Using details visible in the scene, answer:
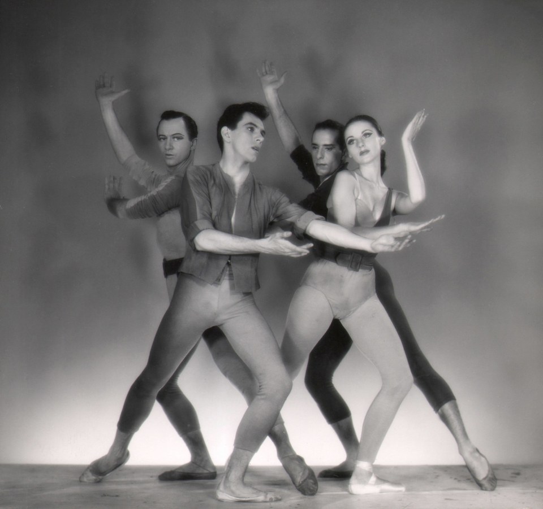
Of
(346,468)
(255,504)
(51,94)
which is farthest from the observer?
(51,94)

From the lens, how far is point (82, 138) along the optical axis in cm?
443

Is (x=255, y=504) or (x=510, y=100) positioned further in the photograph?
(x=510, y=100)

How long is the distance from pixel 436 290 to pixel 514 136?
1013 millimetres

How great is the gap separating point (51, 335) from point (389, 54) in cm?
260

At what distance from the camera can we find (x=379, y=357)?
337cm

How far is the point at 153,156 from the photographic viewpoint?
14.4 feet

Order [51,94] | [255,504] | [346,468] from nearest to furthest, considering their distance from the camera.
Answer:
[255,504] < [346,468] < [51,94]

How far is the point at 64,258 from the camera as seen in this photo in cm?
436

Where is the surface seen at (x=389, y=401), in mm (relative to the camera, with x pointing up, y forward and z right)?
(-669, 3359, 539)

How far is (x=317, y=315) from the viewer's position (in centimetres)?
343

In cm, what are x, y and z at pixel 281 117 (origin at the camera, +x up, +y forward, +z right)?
(73, 395, 6)

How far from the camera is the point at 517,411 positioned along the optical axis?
4.26 metres

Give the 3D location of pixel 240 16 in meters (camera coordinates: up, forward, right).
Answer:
(1.43, 4.43, -0.18)

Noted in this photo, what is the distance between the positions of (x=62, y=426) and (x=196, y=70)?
88.1 inches

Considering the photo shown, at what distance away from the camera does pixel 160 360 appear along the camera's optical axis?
329 centimetres

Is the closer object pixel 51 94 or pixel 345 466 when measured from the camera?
pixel 345 466

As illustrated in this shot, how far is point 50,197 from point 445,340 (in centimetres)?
248

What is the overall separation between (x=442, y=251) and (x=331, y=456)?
1.36 metres

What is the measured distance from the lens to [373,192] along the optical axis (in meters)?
3.58

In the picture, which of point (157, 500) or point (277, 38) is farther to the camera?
point (277, 38)

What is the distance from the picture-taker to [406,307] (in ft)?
14.2

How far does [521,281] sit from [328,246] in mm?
1431
